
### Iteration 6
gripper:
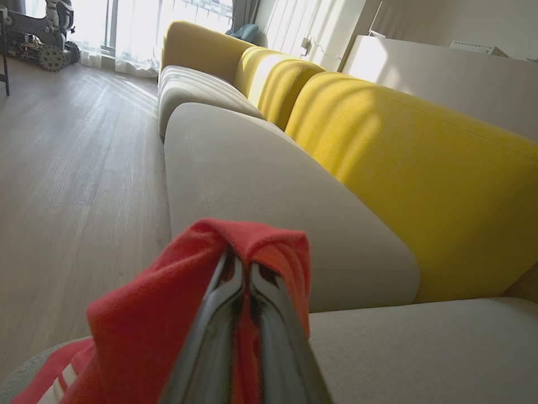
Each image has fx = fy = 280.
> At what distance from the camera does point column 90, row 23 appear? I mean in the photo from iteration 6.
270.8 cm
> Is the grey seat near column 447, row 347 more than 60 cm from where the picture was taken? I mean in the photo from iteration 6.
no

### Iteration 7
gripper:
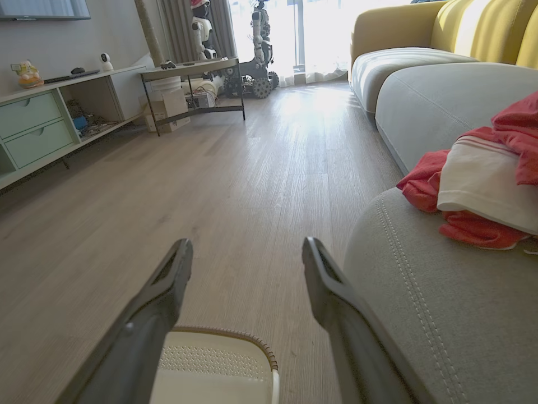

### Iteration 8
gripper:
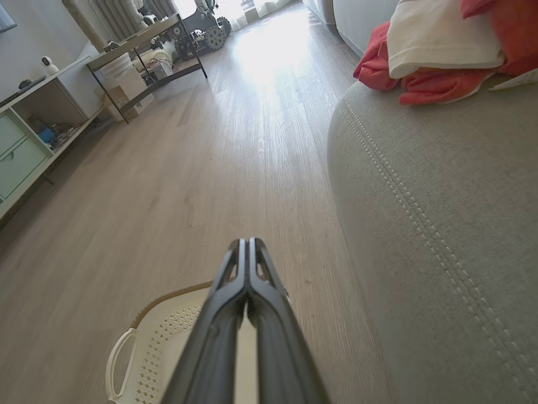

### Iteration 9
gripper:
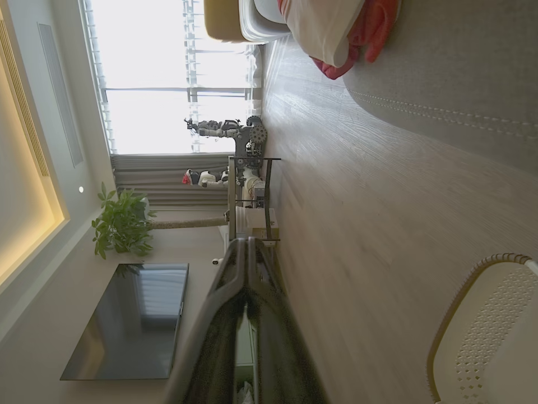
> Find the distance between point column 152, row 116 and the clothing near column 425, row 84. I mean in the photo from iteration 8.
206.1 cm
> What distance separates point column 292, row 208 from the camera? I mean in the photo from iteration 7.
107.3 cm
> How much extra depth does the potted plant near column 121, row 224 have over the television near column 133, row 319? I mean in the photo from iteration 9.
105.2 cm
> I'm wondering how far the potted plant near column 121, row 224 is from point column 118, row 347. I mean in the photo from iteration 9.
167.3 cm
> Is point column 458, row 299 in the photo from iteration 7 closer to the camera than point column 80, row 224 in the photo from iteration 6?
yes
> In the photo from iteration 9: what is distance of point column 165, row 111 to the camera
373.8 cm
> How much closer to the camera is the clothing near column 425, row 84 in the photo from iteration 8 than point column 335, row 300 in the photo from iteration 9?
110.9 cm
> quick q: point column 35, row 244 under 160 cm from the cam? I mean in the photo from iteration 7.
yes
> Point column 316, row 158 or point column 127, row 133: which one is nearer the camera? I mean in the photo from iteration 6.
point column 316, row 158
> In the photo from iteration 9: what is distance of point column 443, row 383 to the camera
45.7 cm
